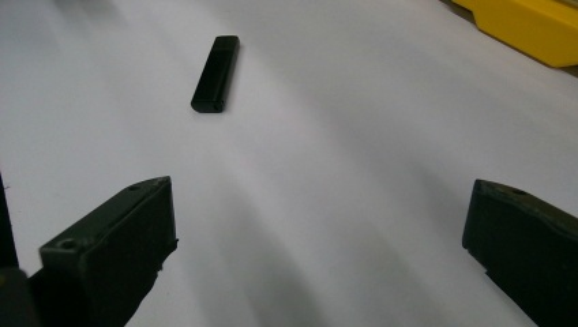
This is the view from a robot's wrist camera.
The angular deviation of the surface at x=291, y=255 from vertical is 90°.
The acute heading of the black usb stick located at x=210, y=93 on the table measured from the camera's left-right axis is 85°.
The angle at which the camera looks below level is 59°.
